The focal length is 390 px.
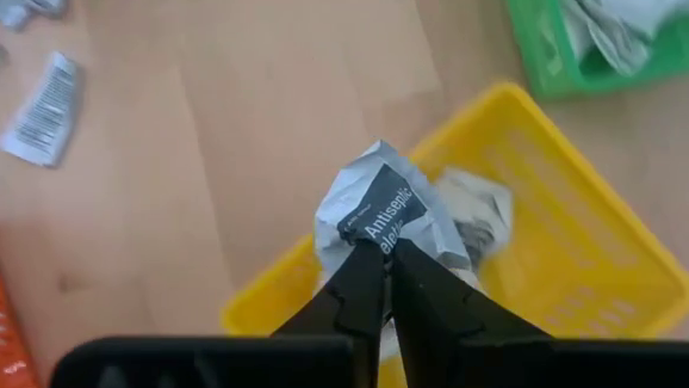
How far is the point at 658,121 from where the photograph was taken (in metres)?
0.207

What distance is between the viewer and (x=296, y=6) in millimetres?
224

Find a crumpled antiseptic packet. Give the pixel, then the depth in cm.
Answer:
(380,217), 10.9 cm

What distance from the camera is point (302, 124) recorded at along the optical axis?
0.215m

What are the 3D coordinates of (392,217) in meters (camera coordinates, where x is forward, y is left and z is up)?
(0.110, -0.014, -0.007)

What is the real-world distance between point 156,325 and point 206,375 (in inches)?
7.83

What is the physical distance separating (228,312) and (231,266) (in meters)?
0.063

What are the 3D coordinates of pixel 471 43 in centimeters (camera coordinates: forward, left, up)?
(21.7, -7.1, 8.4)

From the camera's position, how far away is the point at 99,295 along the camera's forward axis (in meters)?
0.209

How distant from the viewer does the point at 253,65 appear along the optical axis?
221 mm

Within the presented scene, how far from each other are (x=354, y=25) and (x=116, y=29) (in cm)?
13.8

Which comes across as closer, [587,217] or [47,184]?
[587,217]

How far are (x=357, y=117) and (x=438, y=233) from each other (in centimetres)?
11.6

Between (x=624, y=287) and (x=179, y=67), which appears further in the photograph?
(x=179, y=67)

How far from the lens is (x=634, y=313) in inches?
5.88

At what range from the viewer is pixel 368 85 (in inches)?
8.52

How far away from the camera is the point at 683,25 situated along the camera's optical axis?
8.03 inches

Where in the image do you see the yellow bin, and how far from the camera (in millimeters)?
[589, 284], 178 millimeters
